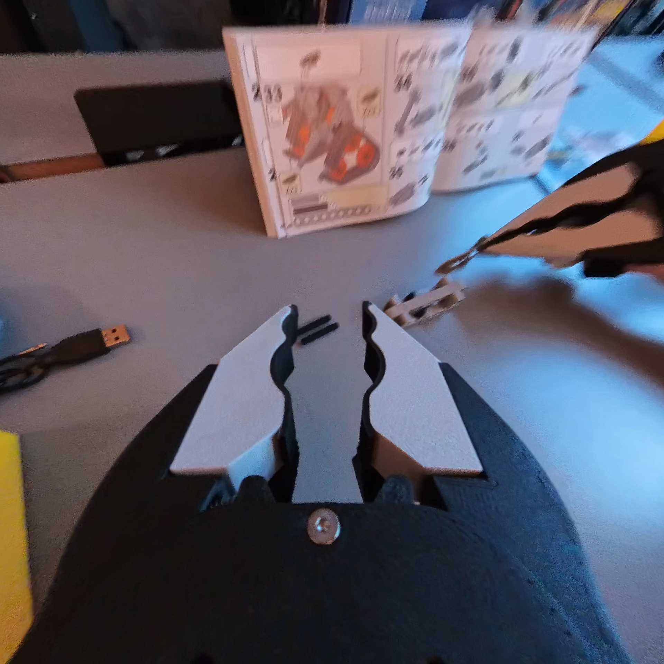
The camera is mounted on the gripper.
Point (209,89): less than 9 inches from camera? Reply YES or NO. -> NO
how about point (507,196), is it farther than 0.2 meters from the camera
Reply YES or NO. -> YES
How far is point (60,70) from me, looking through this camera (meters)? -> 0.277 meters.
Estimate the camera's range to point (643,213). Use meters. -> Roughly 0.207 meters from the viewpoint.
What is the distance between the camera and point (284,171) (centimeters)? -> 21.9 centimeters.
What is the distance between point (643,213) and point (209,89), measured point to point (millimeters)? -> I get 423 millimeters.
